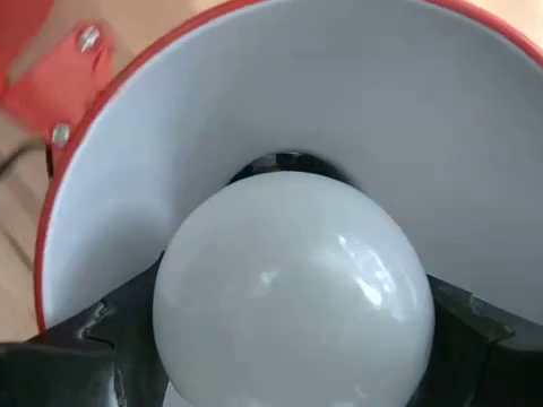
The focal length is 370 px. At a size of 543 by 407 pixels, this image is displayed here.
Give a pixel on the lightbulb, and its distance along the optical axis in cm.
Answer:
(294, 287), 6.9 cm

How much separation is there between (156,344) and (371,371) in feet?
0.138

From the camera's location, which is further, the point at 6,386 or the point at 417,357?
the point at 417,357

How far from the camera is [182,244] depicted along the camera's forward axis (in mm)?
74

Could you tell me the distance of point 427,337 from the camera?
0.073 m

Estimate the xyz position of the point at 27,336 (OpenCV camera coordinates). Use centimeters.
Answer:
(-13.1, 7.2, 18.4)

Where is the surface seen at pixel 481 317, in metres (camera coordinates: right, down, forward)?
(0.038, 0.021, 0.069)

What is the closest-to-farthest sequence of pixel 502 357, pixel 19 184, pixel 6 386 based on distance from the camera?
pixel 6 386 < pixel 502 357 < pixel 19 184

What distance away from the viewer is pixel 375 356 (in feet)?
0.227

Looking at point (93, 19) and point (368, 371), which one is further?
point (93, 19)

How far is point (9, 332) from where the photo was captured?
0.601 ft

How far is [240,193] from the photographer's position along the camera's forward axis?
0.076m

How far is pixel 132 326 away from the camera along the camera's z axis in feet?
0.210

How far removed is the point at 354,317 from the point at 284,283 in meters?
0.014

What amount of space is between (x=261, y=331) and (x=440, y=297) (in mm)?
38

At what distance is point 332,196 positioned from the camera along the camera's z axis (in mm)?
77

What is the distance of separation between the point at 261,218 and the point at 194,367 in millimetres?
31

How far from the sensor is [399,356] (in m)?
0.070
